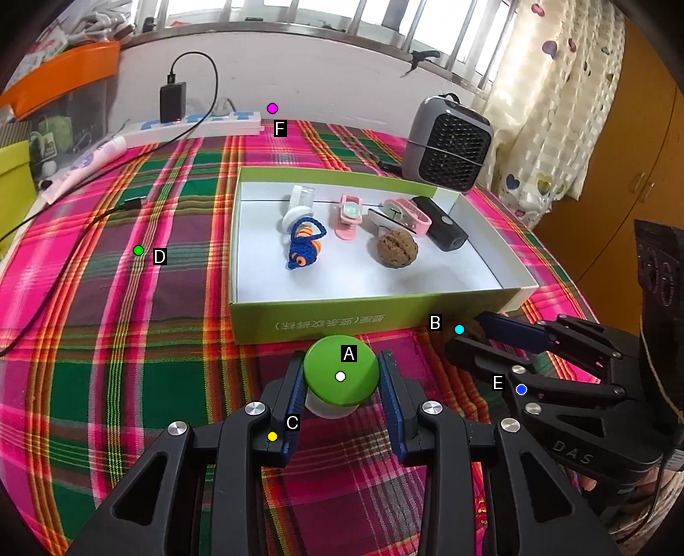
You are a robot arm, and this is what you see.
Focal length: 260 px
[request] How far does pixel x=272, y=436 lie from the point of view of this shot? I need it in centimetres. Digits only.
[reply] 7.0
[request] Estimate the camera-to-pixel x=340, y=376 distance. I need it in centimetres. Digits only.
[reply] 10.0
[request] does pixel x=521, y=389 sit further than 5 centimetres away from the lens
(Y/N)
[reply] Y
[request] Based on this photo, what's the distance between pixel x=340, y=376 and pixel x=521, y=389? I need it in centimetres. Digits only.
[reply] 8.5
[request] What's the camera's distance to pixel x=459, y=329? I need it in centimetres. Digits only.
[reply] 15.4
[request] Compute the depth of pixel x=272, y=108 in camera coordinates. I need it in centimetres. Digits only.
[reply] 45.5
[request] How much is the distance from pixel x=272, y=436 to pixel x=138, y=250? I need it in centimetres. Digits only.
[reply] 17.5
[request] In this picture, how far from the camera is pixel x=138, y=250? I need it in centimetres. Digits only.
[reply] 15.4
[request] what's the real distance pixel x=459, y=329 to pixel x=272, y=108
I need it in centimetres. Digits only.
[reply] 56.3
